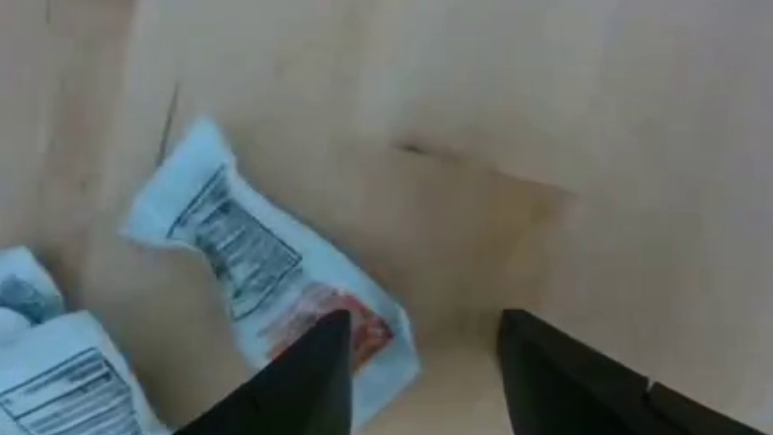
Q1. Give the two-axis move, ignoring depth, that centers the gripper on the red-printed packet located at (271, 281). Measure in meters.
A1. left: 0.033 / up: 0.009

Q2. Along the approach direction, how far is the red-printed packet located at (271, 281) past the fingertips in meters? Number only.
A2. 0.007

